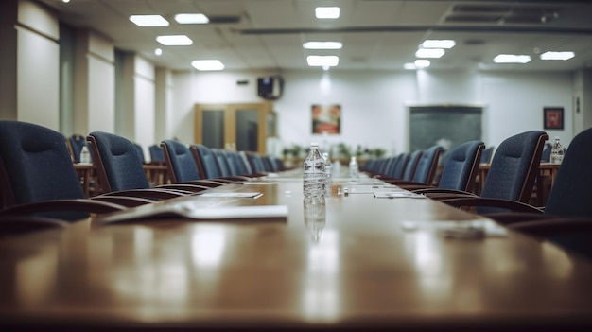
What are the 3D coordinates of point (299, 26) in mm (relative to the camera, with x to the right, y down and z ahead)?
(54, -2301, 7793)

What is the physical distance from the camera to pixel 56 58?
746 cm

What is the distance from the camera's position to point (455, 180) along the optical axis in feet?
8.80

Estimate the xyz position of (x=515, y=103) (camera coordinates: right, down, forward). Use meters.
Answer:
(5.29, -1.50, 11.41)

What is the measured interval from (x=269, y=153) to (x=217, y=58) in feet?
7.96

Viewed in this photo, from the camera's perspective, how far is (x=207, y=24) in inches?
297

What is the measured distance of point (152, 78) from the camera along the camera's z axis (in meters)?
10.8

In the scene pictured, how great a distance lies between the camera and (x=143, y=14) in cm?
717

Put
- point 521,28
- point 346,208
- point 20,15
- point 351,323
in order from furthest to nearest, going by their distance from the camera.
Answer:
point 521,28, point 20,15, point 346,208, point 351,323

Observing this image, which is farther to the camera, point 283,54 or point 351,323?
point 283,54

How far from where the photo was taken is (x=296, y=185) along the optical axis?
8.66 ft

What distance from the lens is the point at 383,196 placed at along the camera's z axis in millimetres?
1749

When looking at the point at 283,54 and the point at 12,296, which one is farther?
the point at 283,54

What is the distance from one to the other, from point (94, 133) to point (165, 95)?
30.8ft

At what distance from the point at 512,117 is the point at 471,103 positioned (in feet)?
3.52

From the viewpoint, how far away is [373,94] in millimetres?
11609

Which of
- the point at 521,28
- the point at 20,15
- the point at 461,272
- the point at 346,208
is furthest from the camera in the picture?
the point at 521,28

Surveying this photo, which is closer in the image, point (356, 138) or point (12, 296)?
point (12, 296)

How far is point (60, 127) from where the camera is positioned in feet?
26.0

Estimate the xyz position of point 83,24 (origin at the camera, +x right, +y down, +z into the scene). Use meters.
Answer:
(-3.52, -2.35, 7.86)

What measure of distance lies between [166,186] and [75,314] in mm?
2100

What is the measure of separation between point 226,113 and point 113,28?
3755mm

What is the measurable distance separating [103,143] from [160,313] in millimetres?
1899
